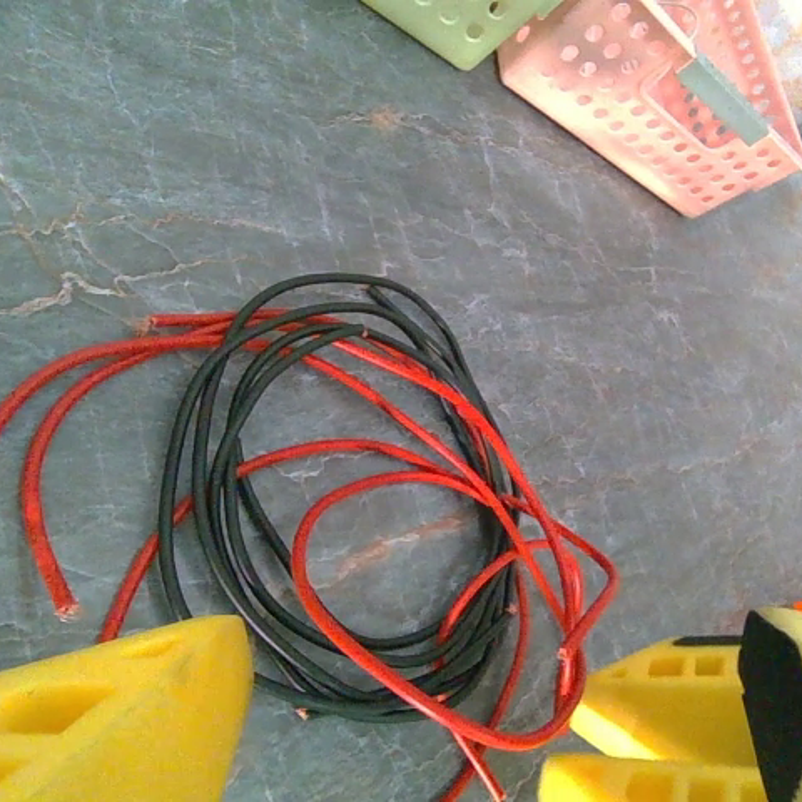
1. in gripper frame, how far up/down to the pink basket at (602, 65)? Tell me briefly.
Shift 3.2 inches up.
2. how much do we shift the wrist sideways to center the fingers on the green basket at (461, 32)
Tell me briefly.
Something like 0.6 inches left.
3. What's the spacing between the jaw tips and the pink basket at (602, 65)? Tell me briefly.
Estimated at 12.7 inches.
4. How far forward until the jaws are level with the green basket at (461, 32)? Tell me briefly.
Approximately 10.8 inches.
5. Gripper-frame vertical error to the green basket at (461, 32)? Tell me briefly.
Move the gripper 3.7 inches up.
